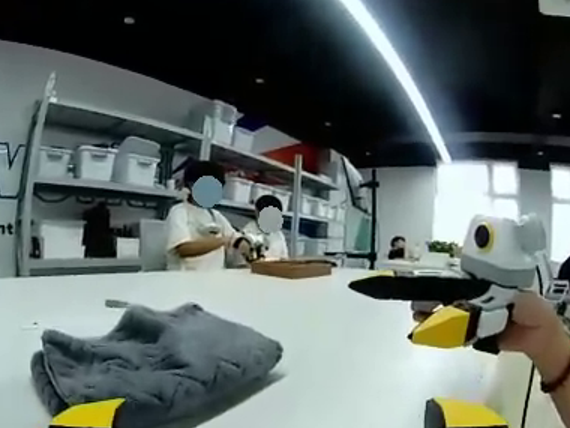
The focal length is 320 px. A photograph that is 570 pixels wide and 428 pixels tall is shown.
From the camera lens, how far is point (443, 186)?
17.340ft

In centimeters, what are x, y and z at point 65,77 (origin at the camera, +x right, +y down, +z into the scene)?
(-193.3, -133.1, 218.1)

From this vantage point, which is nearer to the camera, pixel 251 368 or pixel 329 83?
pixel 251 368

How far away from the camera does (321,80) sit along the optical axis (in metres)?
3.441

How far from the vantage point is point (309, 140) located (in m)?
5.159

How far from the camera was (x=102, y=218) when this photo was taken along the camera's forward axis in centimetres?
228.1

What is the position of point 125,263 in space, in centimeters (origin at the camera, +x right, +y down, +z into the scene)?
(-121.1, 34.3, 217.8)

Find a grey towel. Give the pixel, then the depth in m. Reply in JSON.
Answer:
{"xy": [155, 364], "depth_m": 0.248}

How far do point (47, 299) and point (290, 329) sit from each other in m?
0.551

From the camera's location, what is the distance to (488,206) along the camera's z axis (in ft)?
15.883

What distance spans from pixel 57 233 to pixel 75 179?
433 millimetres

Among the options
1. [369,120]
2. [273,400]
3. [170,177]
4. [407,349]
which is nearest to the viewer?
[273,400]

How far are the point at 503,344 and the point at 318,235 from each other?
4671 millimetres

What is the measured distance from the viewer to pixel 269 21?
2407 millimetres

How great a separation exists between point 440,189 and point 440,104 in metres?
1.938

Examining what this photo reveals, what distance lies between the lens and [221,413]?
23.9cm

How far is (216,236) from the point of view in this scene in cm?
175.0

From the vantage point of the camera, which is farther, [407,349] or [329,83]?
[329,83]

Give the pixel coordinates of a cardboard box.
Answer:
(291, 265)
